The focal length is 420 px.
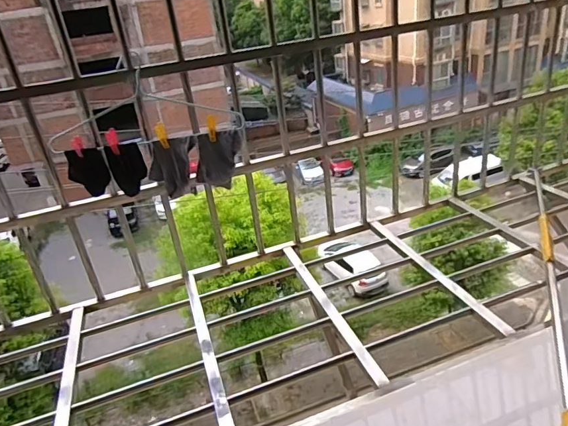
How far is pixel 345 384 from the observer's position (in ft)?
3.452

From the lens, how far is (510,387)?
4.973 ft

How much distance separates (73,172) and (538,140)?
1.321m

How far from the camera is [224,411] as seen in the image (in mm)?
744

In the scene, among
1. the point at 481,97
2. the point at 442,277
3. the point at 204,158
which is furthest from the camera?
the point at 481,97

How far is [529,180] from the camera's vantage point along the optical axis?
4.407ft

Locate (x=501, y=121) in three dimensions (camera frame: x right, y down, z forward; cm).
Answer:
(65.9, -27.8, 128.1)

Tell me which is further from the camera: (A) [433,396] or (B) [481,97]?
(A) [433,396]

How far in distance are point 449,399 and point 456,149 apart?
2.775 feet

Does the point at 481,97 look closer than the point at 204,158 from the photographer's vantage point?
No

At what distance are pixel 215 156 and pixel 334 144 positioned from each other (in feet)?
1.171

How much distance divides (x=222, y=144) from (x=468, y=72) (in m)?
0.735

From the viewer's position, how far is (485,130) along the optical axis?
128.8 cm

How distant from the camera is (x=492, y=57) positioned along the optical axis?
1149mm

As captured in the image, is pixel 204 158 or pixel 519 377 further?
pixel 519 377

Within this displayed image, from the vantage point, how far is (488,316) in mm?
868

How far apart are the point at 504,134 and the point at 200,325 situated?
1.053m

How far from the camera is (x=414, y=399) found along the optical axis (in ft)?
4.654

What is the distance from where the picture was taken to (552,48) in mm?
1232

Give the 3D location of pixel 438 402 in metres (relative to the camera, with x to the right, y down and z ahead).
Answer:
(0.519, 0.637, 1.450)

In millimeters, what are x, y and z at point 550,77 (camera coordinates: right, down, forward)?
(808, -412, 1279)

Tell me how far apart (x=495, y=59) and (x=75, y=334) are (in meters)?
1.266

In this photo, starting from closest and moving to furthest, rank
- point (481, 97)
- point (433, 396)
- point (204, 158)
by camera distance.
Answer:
1. point (204, 158)
2. point (481, 97)
3. point (433, 396)
